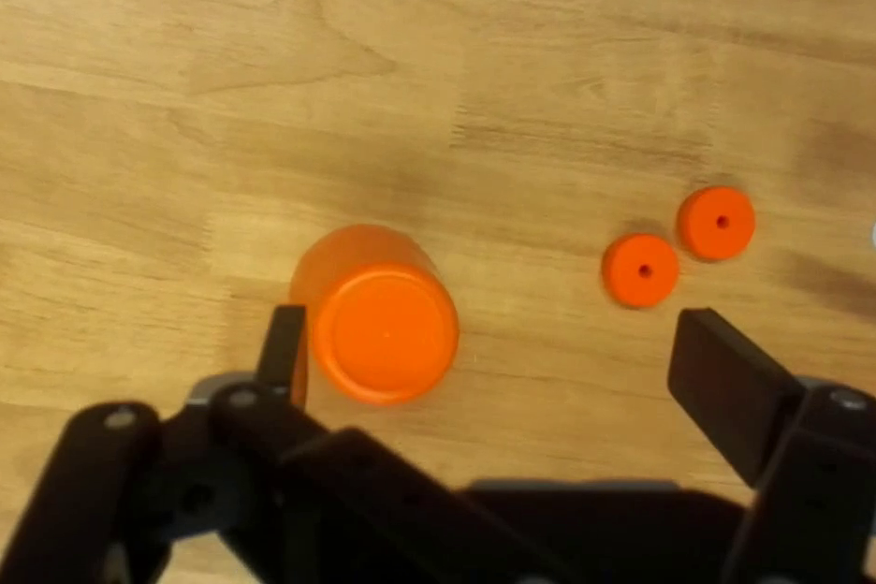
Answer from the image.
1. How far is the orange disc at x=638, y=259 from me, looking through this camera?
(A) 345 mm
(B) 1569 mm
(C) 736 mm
(A)
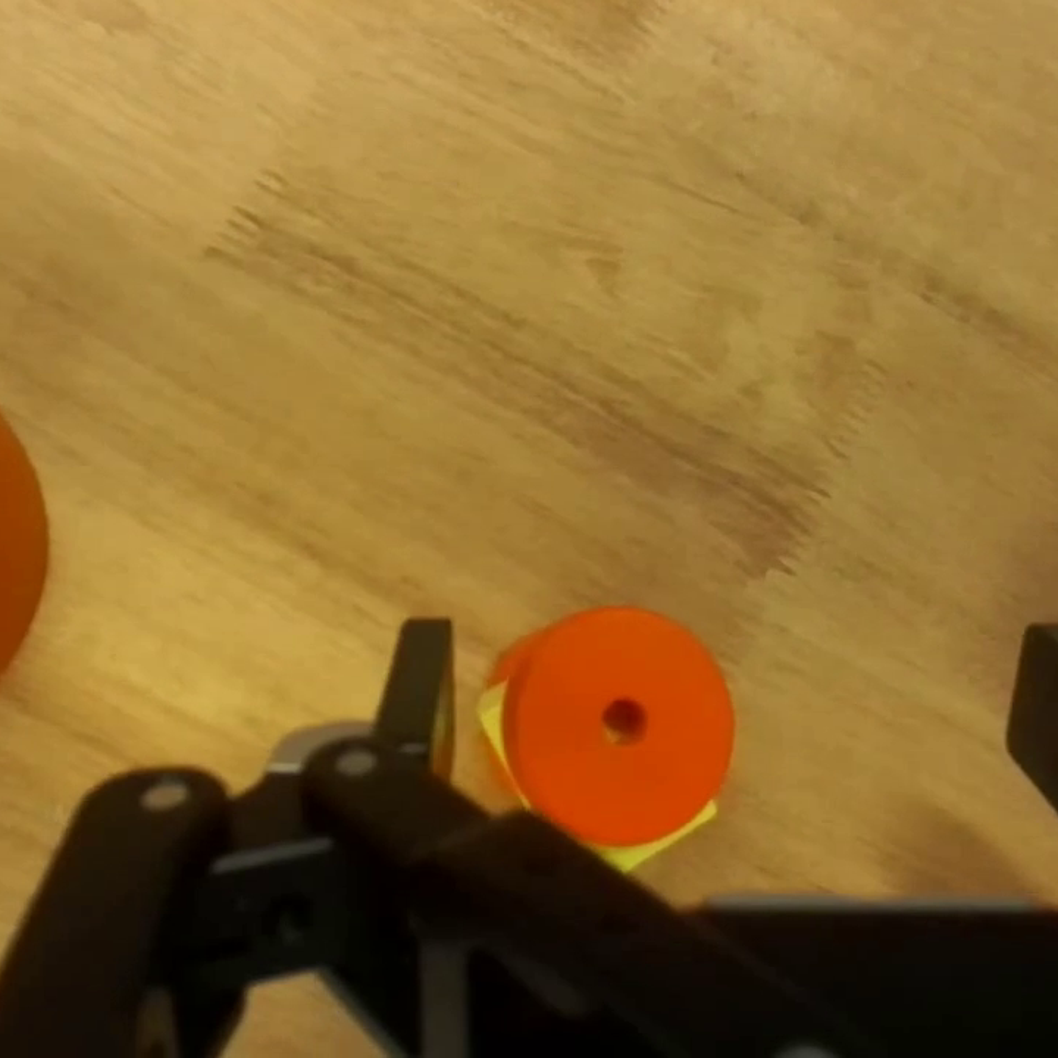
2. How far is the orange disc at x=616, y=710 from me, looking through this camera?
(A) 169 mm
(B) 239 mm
(A)
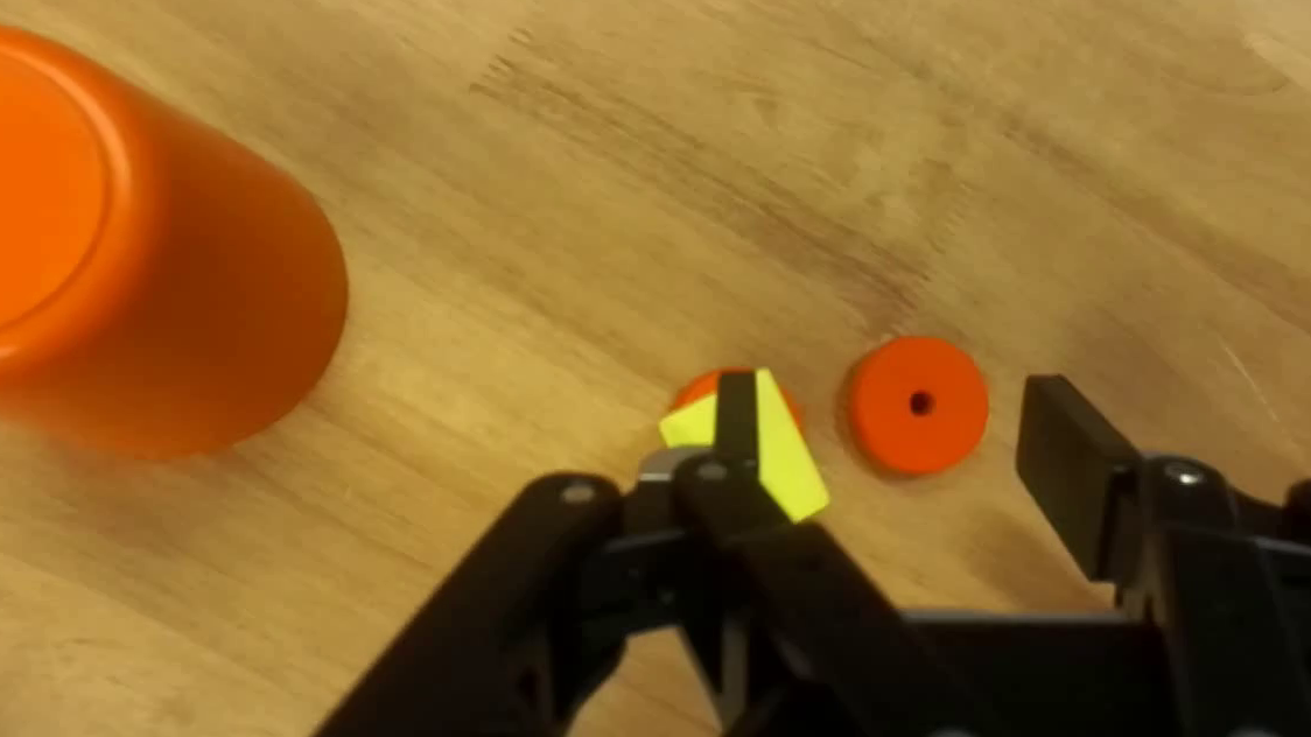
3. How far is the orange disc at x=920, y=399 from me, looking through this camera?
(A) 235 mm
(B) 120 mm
(A)
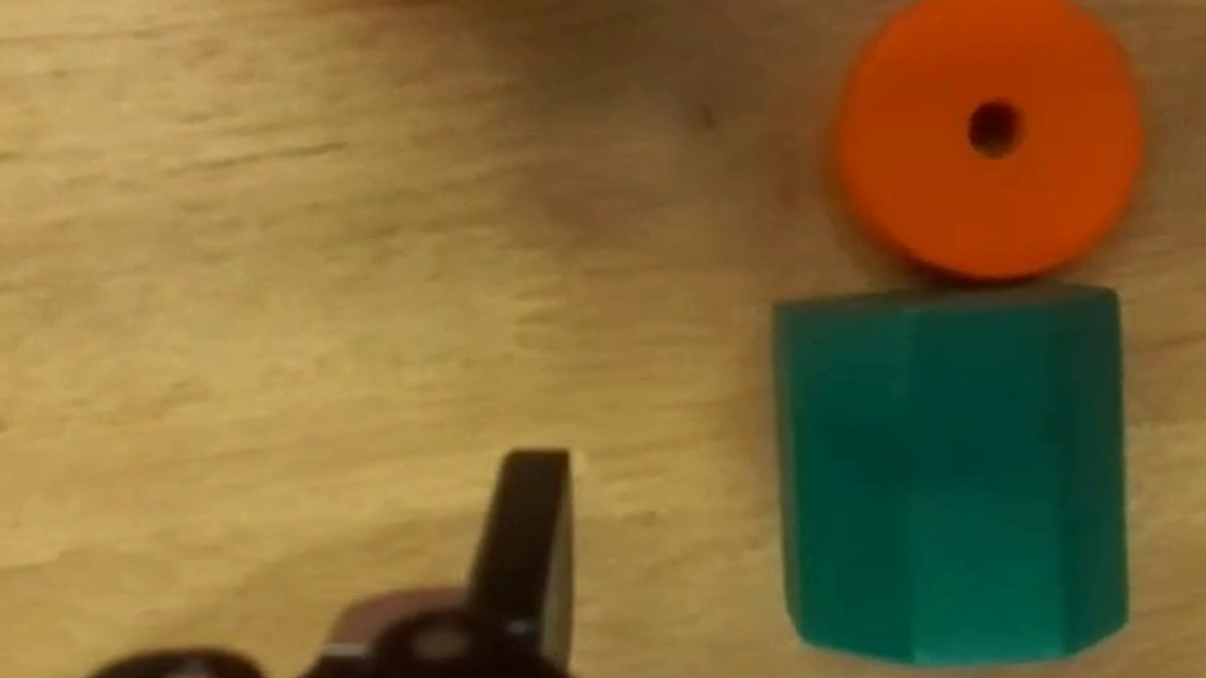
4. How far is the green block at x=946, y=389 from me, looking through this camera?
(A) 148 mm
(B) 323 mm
(A)
